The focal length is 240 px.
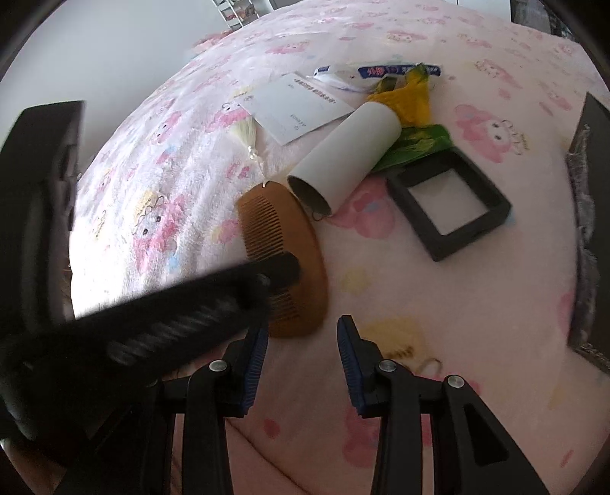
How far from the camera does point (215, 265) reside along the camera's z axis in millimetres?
173

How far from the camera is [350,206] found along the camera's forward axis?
16.7cm

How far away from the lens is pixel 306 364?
5.35 inches

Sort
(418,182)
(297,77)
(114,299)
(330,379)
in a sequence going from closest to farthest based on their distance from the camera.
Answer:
1. (330,379)
2. (418,182)
3. (114,299)
4. (297,77)

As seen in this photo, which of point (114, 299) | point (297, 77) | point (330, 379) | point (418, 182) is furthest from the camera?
point (297, 77)

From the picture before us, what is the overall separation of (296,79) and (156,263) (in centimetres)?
27.8

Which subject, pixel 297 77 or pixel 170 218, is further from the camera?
pixel 297 77

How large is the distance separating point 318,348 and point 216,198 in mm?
152

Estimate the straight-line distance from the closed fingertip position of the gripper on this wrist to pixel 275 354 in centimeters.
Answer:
3.3

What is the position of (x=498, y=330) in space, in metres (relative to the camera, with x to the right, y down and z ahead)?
(0.123, 0.043, 0.103)

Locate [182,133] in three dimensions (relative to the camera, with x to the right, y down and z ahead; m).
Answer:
(-0.169, -0.180, 0.266)

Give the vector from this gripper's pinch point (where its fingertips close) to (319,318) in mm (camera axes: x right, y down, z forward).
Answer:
(10, -1, 13)

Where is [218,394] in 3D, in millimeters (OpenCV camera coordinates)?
(-28, 45, 66)

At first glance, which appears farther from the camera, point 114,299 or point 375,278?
point 114,299

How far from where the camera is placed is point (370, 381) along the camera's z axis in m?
0.071

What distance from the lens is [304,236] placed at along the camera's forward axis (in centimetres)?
16.0

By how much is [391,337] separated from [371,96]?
196mm

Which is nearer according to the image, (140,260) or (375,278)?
(375,278)

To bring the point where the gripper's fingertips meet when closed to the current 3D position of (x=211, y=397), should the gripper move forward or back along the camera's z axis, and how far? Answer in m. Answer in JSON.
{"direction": "back", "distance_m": 0.068}

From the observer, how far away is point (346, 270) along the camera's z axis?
0.150 meters

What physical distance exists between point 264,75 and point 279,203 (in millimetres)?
262

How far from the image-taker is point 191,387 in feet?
0.211

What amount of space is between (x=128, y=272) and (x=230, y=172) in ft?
0.494

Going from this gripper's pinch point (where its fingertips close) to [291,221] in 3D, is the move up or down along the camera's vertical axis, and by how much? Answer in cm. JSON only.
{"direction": "up", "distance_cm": 6.4}

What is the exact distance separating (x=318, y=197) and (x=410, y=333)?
0.113 meters

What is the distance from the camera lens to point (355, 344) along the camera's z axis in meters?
0.092

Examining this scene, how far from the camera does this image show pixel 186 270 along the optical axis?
178 millimetres
